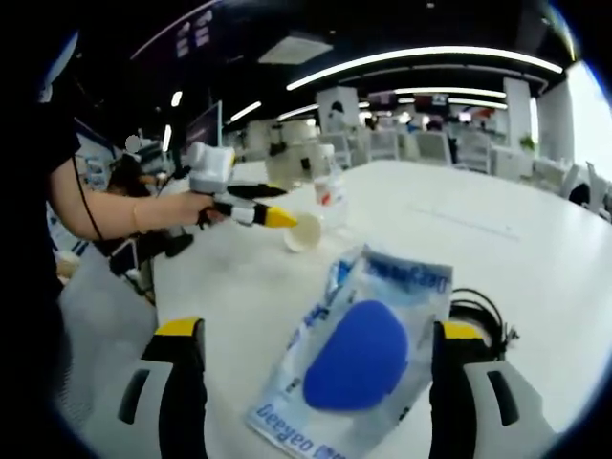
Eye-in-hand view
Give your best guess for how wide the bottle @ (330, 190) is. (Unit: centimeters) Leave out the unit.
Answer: 5.6
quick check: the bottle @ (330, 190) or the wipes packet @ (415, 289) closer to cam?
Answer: wipes packet
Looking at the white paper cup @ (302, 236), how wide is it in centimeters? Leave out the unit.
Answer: 6.5
